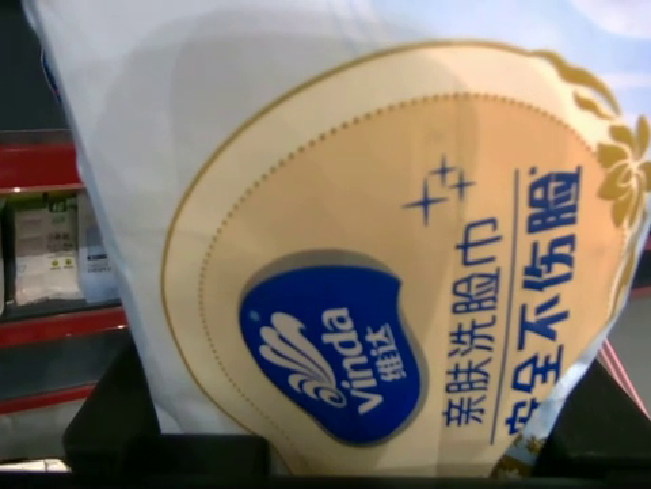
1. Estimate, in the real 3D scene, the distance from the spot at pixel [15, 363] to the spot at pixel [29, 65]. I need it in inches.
33.0 inches
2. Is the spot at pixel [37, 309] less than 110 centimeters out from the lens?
yes
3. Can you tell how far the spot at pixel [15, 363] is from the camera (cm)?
92.7 centimeters
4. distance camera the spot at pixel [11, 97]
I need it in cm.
33.1 centimeters
